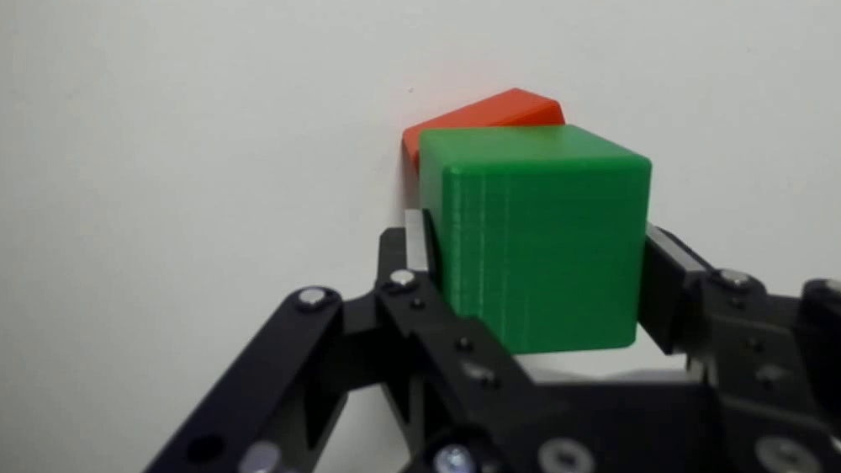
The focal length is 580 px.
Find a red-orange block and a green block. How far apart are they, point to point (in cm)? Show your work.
Red-orange block: at (515, 108), depth ≈ 19.9 cm
Green block: at (534, 192), depth ≈ 13.9 cm
Difference across the image ≈ 2.8 cm
Depth difference = 19.9 − 13.9 = 6.0 cm
Distance = √(difference across the image² + depth difference²) = √(2.8² + 6.0²) = 6.6 cm
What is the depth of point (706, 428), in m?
0.082
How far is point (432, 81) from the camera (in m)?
0.226
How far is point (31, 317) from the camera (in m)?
0.236
